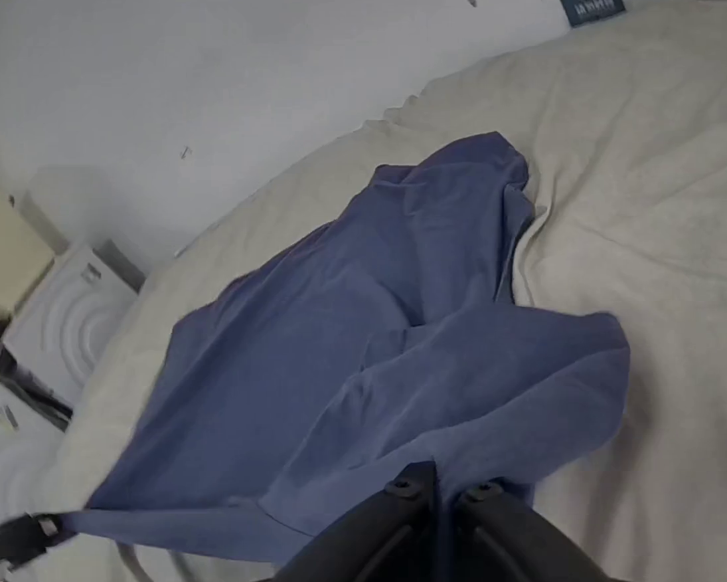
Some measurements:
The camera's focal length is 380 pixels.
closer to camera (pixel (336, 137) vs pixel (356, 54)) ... pixel (356, 54)
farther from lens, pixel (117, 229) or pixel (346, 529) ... pixel (117, 229)
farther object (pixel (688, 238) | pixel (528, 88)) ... pixel (528, 88)
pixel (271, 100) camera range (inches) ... 39.8
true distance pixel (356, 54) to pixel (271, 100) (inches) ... 11.1
